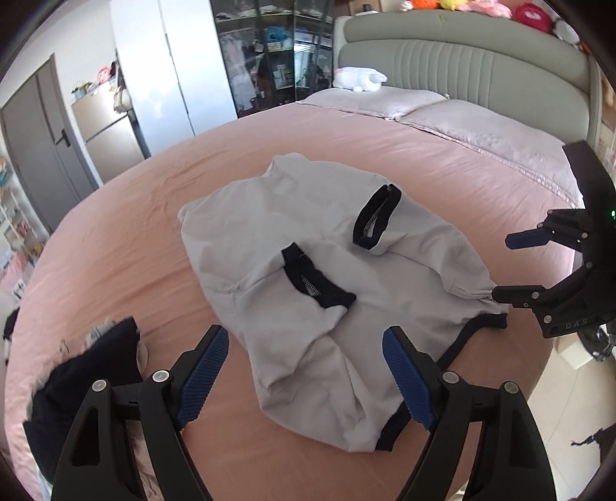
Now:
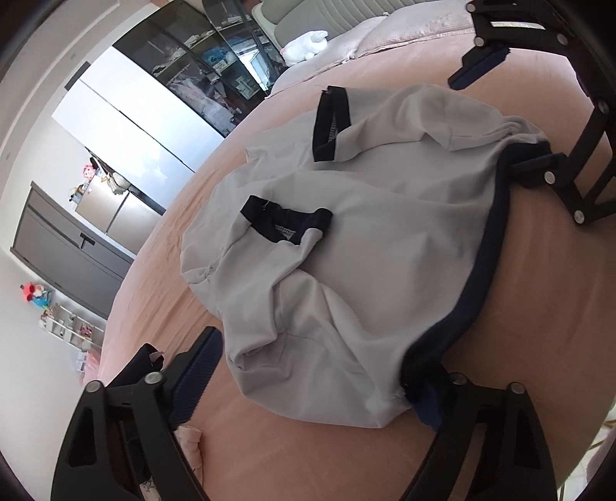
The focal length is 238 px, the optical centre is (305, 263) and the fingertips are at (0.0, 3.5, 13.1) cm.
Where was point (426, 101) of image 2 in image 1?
[449, 248]
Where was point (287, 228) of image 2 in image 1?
[312, 285]
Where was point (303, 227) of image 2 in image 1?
[332, 297]
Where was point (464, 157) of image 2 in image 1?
[450, 299]
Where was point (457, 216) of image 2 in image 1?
[431, 342]
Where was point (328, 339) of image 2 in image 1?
[339, 390]
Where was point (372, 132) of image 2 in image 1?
[403, 247]
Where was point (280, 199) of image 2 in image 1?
[315, 258]
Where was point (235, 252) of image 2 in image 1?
[265, 284]
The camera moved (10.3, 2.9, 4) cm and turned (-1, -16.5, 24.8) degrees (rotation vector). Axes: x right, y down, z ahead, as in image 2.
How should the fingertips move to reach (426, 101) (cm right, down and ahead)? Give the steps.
Same point in image 1: (449, 248)
Lens distortion: large, but it has little effect on this depth
Corrected for the turn = (449, 248) rotated by (1, 16.5, -24.8) degrees = (536, 148)
Parallax in x = 536 − 426 = 110 px
Pixels from centre = 536 − 305 = 231 px
Depth = (focal length × move right − pixels from centre × move ahead) / parallax = (238 × 10.3 − 231 × 4) / 110 = (2451.4 − 924) / 110 = 1527.4 / 110 = 13.9 cm
Right of the camera ≈ 9.7 cm
Down from the camera ≈ -13.0 cm
Offset = (right, down, depth) − fingertips = (9.7, -13.0, 13.9) − (0.0, 3.5, 13.1) = (9.7, -16.5, 0.8) cm
Would the fingertips close on that exact spot? no
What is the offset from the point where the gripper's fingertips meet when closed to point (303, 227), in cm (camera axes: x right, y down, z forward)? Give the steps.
Same point in image 1: (332, 297)
Lens distortion: small
Corrected for the turn = (332, 297) rotated by (1, 16.5, -24.8) degrees = (416, 264)
Parallax in x = 416 − 303 = 113 px
Pixels from centre = 416 − 305 = 111 px
Depth = (focal length × move right − pixels from centre × move ahead) / parallax = (238 × 10.3 − 111 × 4) / 113 = (2451.4 − 444) / 113 = 2007.4 / 113 = 17.8 cm
Right of the camera = (x − centre x) × depth / focal length = (303 − 305) × 17.8 / 238 = -0.1 cm
Down from the camera = (y − centre y) × depth / focal length = (227 − 263) × 17.8 / 238 = -2.7 cm
Offset = (right, down, depth) − fingertips = (-0.1, -2.7, 17.8) − (0.0, 3.5, 13.1) = (-0.1, -6.2, 4.7) cm
Would the fingertips close on that exact spot? no
